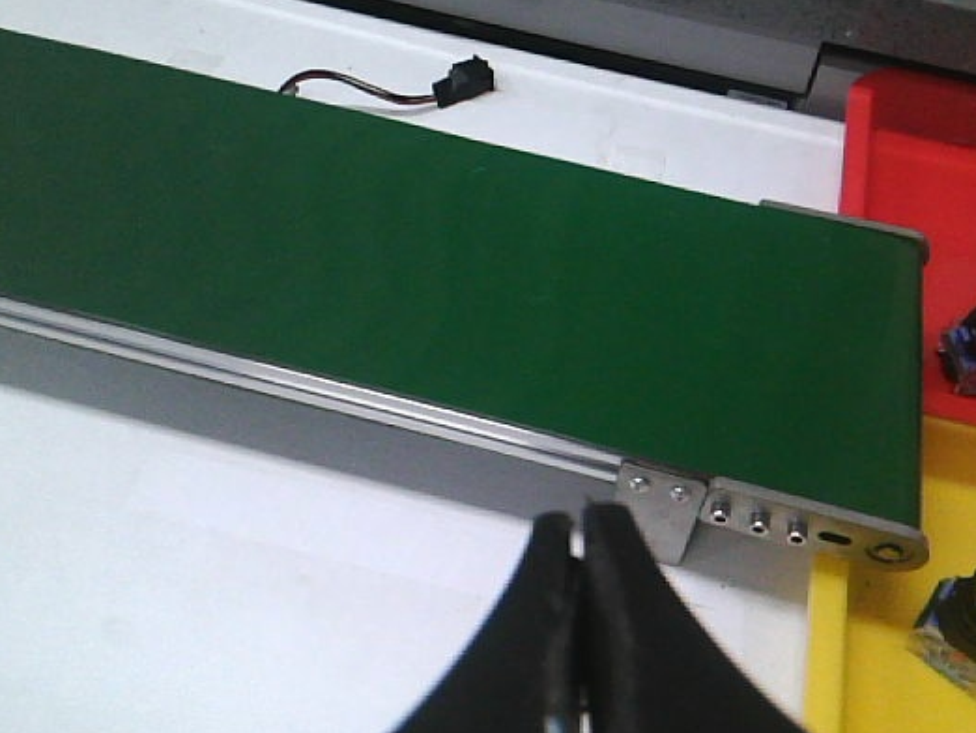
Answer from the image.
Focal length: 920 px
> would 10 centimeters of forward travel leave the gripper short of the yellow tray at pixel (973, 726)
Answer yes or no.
Yes
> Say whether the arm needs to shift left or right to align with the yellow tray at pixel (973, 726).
Right
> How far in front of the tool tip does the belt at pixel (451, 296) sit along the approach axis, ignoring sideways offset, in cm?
26.1 centimeters
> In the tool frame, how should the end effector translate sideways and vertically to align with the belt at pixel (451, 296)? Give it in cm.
Left by 5.5 centimeters, then down by 4.9 centimeters
